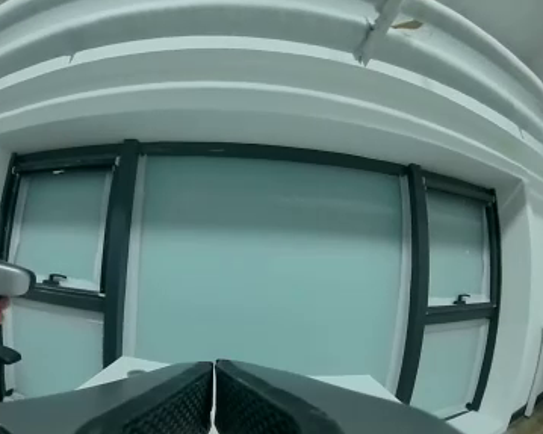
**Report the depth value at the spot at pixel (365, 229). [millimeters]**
1374 mm

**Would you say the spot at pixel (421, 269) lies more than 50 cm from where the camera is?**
yes

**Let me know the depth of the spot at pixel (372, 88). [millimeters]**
1124 mm

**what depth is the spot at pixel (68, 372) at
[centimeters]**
82.2 cm

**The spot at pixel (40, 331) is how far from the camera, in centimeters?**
83.3 cm

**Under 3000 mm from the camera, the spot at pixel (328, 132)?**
yes

